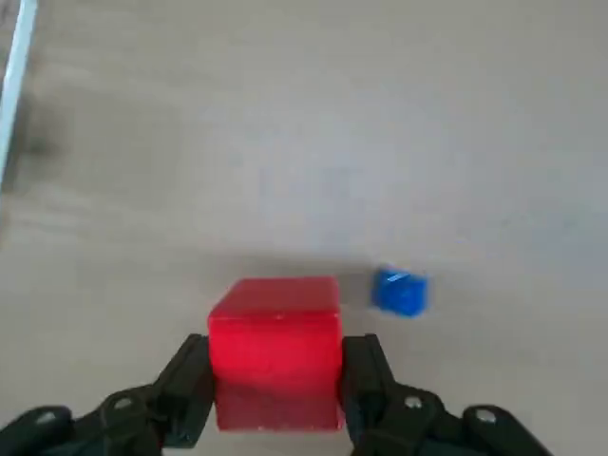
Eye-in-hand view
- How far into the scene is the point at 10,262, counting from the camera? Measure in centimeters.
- About 33.1 cm.
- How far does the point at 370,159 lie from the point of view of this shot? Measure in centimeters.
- It's about 31.8 cm away.
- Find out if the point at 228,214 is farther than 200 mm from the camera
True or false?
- true
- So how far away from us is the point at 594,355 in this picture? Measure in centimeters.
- Maybe 31.9 cm.
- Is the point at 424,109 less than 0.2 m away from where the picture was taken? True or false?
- false
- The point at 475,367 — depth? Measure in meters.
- Maybe 0.323 m.
